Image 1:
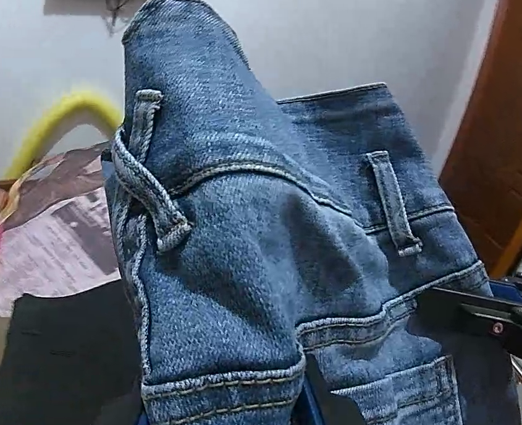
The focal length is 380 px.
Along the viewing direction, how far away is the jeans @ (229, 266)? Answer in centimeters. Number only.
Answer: 9.7
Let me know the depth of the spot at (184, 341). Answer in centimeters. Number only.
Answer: 8.9
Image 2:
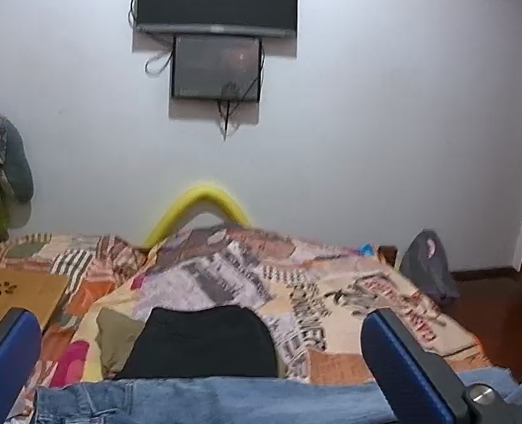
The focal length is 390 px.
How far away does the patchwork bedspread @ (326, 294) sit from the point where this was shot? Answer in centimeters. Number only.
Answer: 86.9
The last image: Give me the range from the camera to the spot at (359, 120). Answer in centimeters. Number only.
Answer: 182.6
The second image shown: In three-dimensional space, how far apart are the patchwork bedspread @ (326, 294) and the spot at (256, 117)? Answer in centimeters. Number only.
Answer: 109.2
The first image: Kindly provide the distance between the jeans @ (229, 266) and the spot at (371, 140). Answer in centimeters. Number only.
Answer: 11.4
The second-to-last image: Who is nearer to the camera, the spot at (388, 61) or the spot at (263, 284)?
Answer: spot at (263, 284)
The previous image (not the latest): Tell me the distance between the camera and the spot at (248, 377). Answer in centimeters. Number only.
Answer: 8.7
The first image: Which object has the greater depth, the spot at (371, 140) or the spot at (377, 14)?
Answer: spot at (377, 14)
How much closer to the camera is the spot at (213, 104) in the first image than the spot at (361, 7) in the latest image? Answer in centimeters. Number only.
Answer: 155.3
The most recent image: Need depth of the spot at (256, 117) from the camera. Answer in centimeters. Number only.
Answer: 175.1
